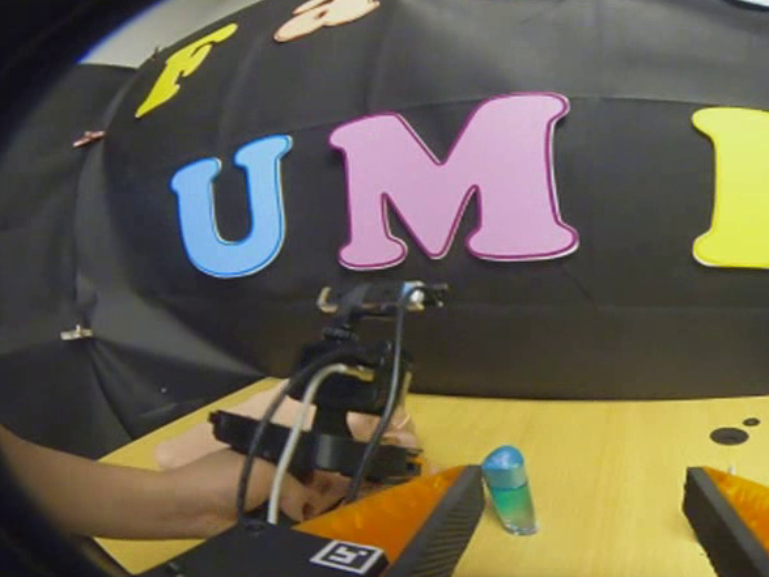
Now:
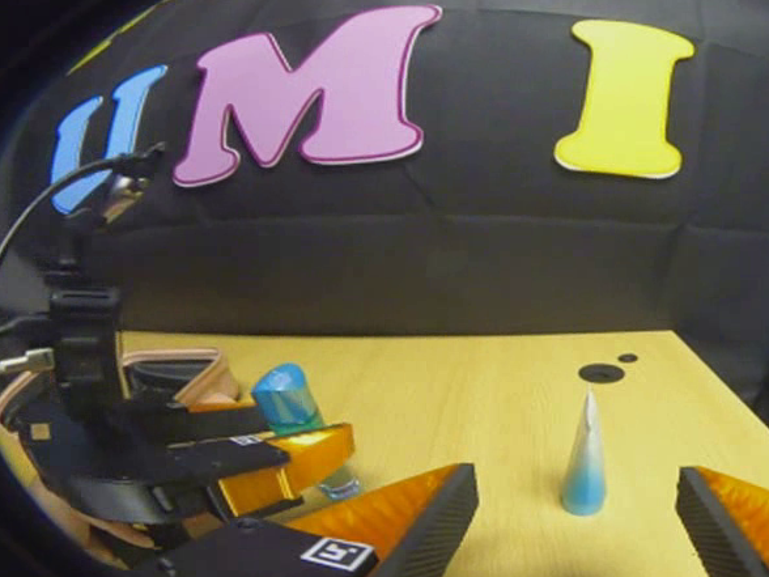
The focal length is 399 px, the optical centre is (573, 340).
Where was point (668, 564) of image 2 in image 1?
out of view
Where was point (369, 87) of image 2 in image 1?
[521, 186]
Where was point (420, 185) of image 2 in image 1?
[577, 280]
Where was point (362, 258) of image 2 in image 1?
[525, 336]
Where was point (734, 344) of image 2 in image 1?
out of view
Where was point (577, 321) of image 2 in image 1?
[710, 389]
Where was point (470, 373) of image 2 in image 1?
[625, 440]
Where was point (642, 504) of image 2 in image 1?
hidden
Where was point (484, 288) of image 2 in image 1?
[635, 364]
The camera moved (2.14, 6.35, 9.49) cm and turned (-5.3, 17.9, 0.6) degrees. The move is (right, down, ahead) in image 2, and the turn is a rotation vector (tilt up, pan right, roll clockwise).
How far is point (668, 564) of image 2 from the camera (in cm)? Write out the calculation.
Match in image 1: out of view, so can't triangulate
Depth ≈ 20.3 cm
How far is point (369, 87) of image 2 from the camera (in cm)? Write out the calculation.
Match in image 1: (521, 186)
Lens distortion: too large to triangulate
Depth ≈ 30.7 cm
